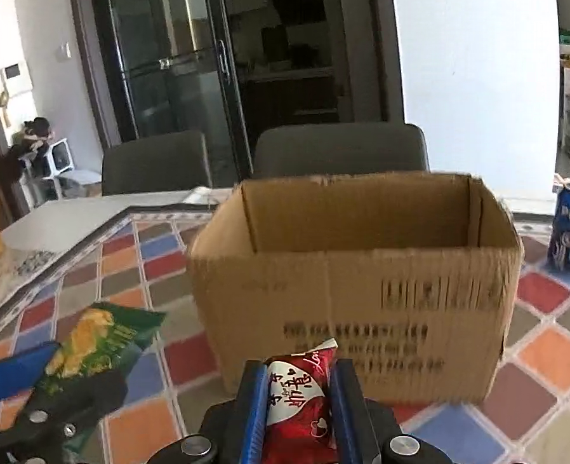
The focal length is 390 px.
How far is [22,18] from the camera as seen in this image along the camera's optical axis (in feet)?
5.657

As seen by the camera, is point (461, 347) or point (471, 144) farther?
point (471, 144)

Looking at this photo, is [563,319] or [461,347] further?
[563,319]

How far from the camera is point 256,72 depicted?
122.27 inches

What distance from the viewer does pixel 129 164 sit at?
3.460 feet

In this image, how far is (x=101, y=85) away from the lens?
183.3 cm

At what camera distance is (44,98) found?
1941 mm

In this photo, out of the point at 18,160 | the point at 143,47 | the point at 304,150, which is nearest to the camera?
the point at 304,150

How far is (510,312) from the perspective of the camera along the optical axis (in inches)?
9.01

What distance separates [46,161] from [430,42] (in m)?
1.998

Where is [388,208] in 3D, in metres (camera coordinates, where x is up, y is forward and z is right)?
(0.023, 0.363, 0.098)

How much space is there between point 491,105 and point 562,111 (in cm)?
258.2

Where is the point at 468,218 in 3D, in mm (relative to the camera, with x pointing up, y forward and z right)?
(16, 347, 176)

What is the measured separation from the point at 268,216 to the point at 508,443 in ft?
1.005

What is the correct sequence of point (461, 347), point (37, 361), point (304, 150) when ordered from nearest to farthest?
point (37, 361) → point (461, 347) → point (304, 150)

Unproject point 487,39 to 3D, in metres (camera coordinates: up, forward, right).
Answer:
(0.689, 1.119, 0.695)

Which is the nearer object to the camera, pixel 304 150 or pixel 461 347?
pixel 461 347

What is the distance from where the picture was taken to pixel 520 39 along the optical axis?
106.8cm

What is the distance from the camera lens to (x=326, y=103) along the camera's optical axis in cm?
302.3

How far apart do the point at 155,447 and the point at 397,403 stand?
0.213 metres

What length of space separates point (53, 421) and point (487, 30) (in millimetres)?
1484

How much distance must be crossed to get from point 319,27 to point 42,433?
3.068 meters

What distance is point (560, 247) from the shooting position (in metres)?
0.399
